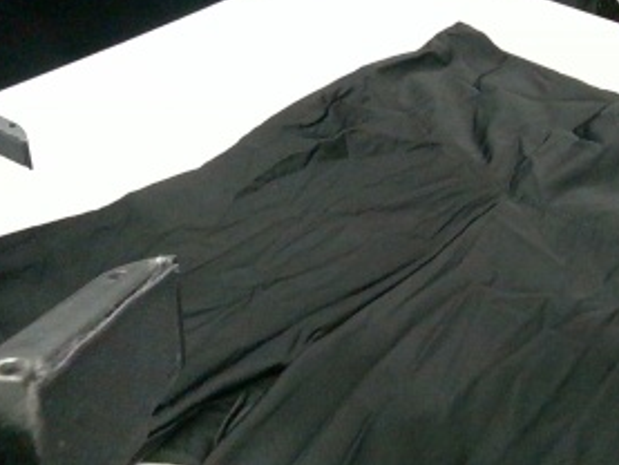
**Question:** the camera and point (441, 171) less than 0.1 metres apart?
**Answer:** no

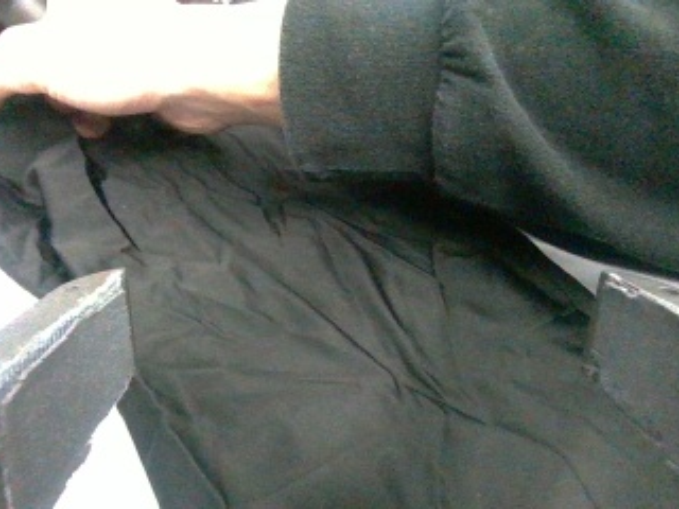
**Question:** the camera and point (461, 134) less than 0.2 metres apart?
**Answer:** yes

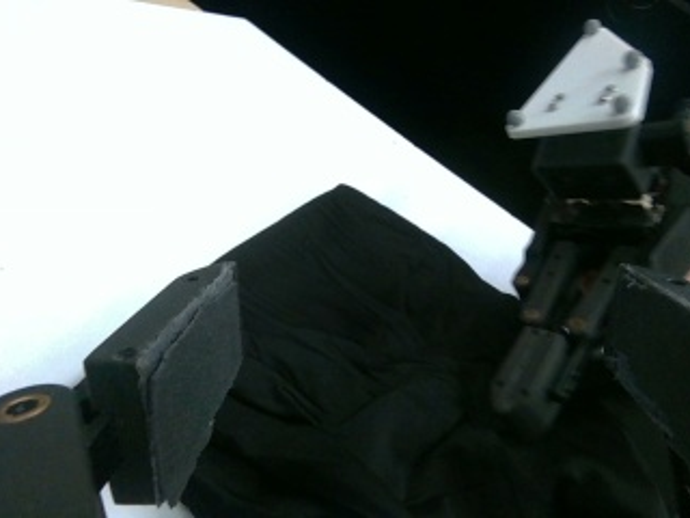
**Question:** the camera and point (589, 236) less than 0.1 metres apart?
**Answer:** no

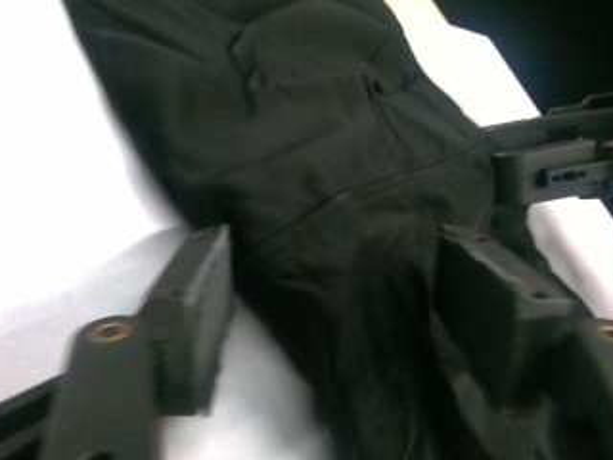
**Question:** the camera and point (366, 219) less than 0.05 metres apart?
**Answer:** no

